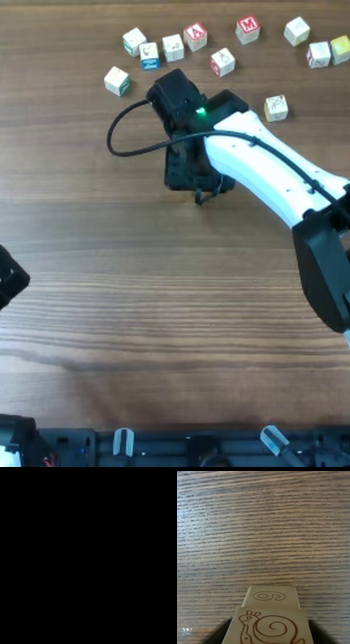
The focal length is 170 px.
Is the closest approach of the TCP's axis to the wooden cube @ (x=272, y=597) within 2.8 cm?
yes
